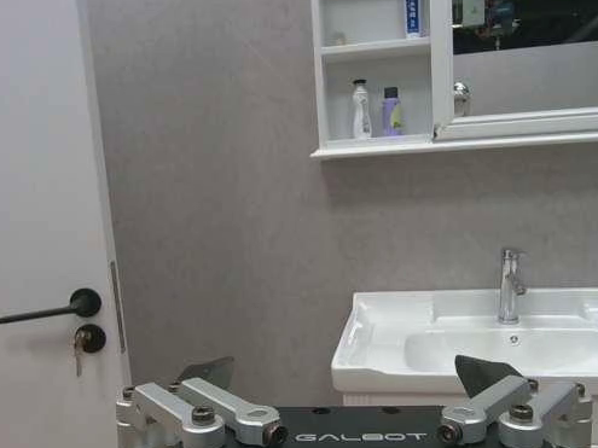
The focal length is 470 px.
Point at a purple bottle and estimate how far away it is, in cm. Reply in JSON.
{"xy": [393, 108], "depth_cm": 113.6}
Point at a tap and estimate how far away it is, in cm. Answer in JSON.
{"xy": [510, 289], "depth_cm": 114.6}
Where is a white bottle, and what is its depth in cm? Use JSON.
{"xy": [363, 128], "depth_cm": 115.8}
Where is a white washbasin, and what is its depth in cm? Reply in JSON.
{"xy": [400, 343], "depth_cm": 106.9}
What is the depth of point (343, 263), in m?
1.29
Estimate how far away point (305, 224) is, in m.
1.29
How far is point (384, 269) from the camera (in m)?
1.28
